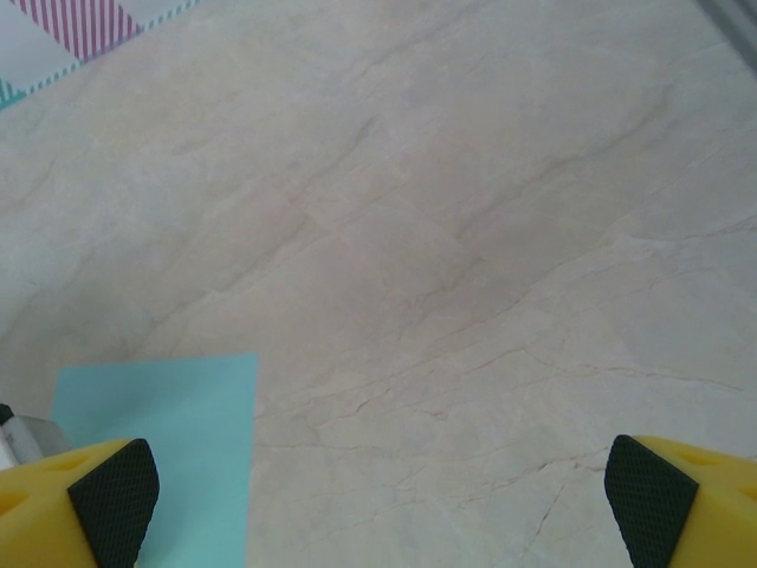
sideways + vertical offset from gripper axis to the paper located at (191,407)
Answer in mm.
136 mm to the left and 159 mm down

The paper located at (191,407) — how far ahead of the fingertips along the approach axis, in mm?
around 198 mm

